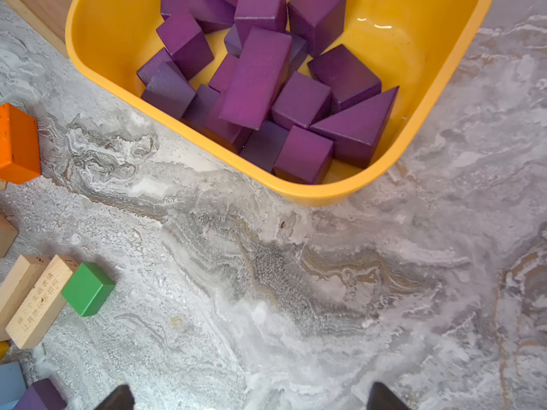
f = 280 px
If the camera had to dodge the green cube near [87, 290], which way should it dodge, left or right?
(1) left
(2) right
(2)

If the yellow storage bin near [408, 38] were pushed sideways toward the image's nearest edge, would it go left or right?
(1) left
(2) right
(2)

To get the green cube near [87, 290] centred in the shot as soon as possible, should the camera turn left or right?
(1) left
(2) right
(1)

With x growing to the right, is centre_x minus the orange block near [10, 127]'s x less than zero?
(1) no
(2) yes
(1)

A person stands in front of the camera, facing it. Which of their hands, right or left, is farther from the yellow storage bin near [408, 38]?
(1) left
(2) right
(2)

If a horizontal line sweeps down the photo from its top edge, which would it touch first, the orange block near [10, 127] or the green cube near [87, 290]?
(1) the green cube
(2) the orange block
(2)

